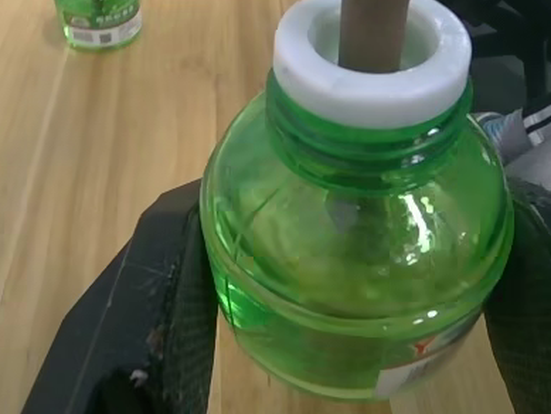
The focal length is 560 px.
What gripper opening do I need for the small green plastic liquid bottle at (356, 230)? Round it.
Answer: Probably around 0.04 meters.
